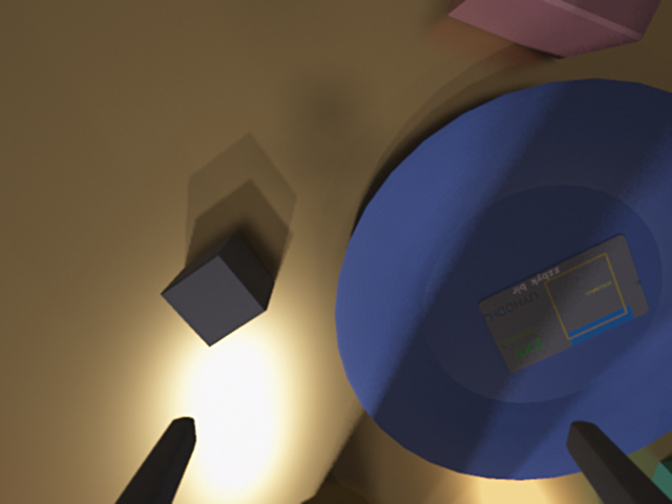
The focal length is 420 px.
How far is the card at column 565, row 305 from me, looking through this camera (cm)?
about 23.9 cm
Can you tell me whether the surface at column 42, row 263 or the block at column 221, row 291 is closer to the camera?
the block at column 221, row 291
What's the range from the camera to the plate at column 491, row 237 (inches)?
about 8.9 in
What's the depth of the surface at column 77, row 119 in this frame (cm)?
about 20.6 cm
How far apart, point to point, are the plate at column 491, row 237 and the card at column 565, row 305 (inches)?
about 2.4 in
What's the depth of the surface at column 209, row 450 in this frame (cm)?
about 27.3 cm
